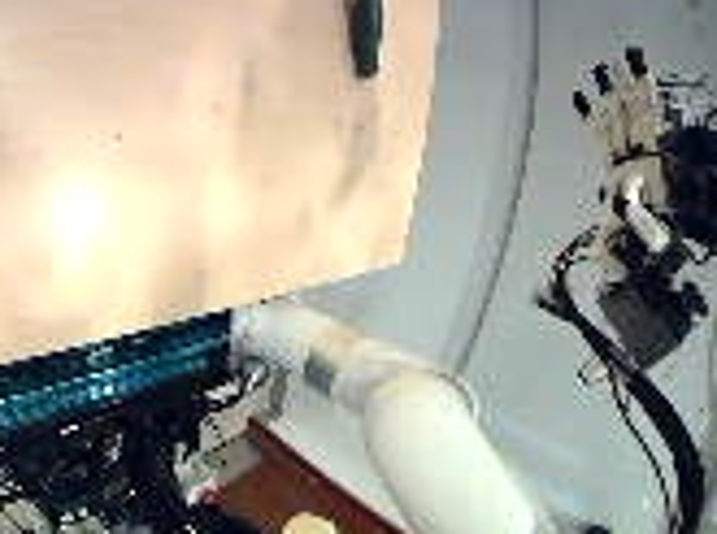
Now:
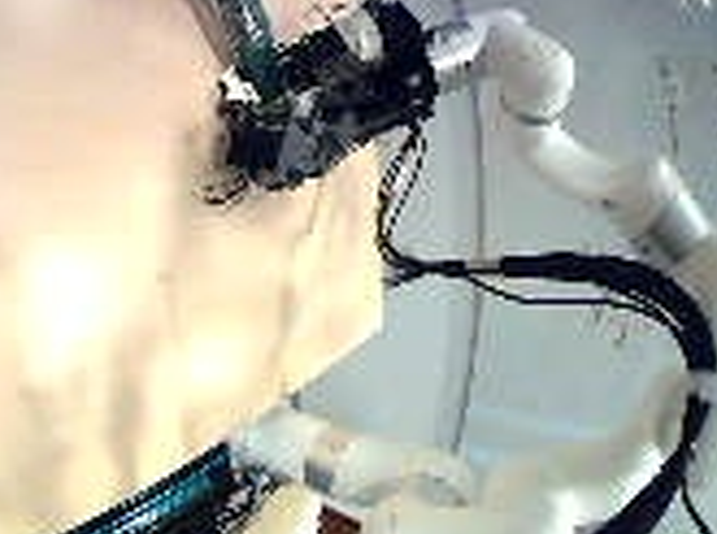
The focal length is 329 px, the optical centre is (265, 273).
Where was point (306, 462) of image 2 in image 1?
[309, 355]
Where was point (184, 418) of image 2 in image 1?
[210, 269]
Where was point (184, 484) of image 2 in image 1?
[178, 356]
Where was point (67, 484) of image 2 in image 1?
[70, 301]
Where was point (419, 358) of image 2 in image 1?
[423, 326]
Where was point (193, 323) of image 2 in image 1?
[241, 169]
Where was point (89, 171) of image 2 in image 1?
out of view
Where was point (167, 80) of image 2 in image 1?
out of view
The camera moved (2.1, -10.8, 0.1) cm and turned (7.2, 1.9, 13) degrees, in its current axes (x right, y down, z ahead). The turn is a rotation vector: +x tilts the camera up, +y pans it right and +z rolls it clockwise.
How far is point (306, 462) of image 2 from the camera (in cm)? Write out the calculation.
Match in image 1: (309, 355)
Lens distortion: too large to triangulate
Depth ≈ 39.3 cm
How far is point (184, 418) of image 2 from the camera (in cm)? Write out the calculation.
Match in image 1: (210, 269)
Lens distortion: too large to triangulate
Depth ≈ 33.8 cm
